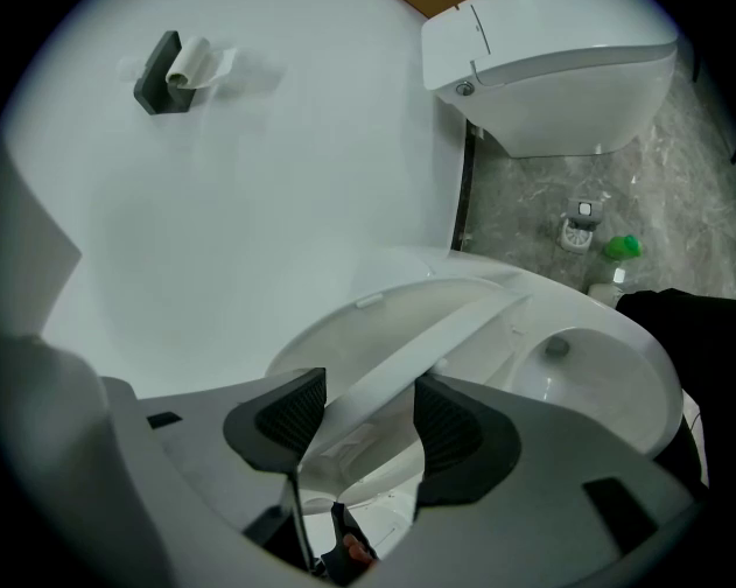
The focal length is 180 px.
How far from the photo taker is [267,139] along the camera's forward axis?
273 mm

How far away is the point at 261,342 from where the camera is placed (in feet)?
1.405

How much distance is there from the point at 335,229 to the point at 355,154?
207 millimetres

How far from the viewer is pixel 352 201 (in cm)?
43.1

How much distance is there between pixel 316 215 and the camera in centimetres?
39.8

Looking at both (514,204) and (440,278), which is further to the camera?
(514,204)

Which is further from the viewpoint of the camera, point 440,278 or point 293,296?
point 293,296

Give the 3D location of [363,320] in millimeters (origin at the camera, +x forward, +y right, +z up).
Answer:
(193, -5, -29)

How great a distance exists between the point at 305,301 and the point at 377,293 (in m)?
0.329

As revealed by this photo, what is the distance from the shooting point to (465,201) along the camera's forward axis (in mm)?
668

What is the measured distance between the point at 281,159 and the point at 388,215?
1.069 ft

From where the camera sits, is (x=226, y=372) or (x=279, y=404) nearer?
(x=279, y=404)

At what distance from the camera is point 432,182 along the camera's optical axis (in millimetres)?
541

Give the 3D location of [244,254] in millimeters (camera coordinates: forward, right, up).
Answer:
(341, -275, 85)

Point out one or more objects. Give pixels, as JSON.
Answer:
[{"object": "open bowl", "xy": [590, 357]}]

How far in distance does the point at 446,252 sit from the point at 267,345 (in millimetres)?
715

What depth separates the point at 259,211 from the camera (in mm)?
327

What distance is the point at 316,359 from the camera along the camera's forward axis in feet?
0.628
